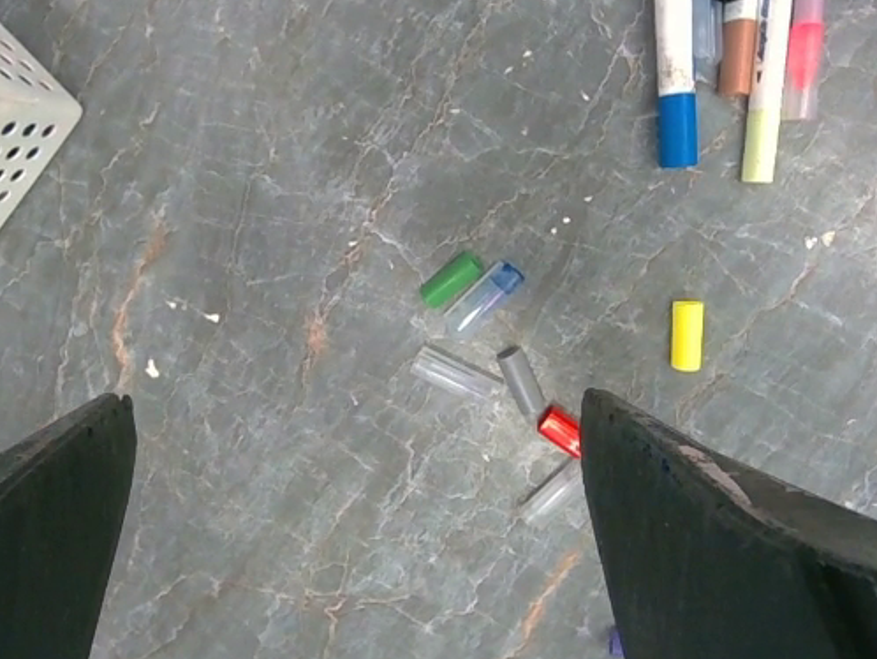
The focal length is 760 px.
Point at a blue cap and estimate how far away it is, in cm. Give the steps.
Position in the image: (677, 104)
Edge pixels: (678, 94), (678, 166)
Apparent span = 166 - 94 = 72 px
Actual span ≈ 3.0 cm
Depth = focal length · actual span / apparent span = 760 · 3.0 / 72 = 31.7 cm
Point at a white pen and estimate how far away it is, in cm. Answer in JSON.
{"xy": [765, 122], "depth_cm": 31.9}
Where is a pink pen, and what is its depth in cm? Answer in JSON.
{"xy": [805, 39], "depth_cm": 31.3}
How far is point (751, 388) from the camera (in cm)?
34.3
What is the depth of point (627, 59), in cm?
33.5
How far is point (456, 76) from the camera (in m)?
0.353
